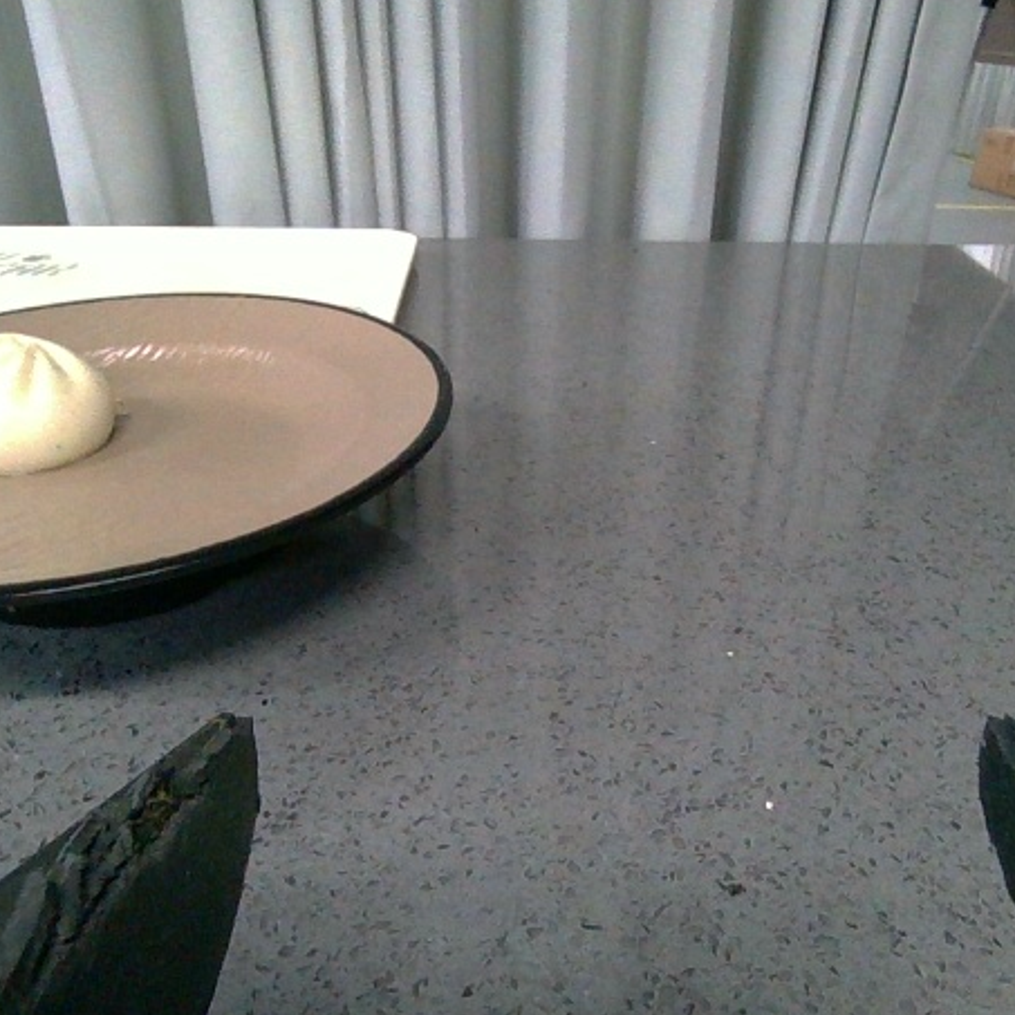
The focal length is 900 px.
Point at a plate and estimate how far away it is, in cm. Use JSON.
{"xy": [269, 413], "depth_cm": 32.8}
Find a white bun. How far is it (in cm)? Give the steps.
Position in the image: (16, 406)
Opposite edges: (15, 334), (15, 473)
Span in the image = 473 − 334 = 139 px
True span ≈ 4.6 cm
Depth = focal length × true span / span in the image = 900 × 4.6 / 139 = 29.8 cm
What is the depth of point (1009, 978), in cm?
16.7
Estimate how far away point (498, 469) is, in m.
0.35
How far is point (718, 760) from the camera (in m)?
0.22
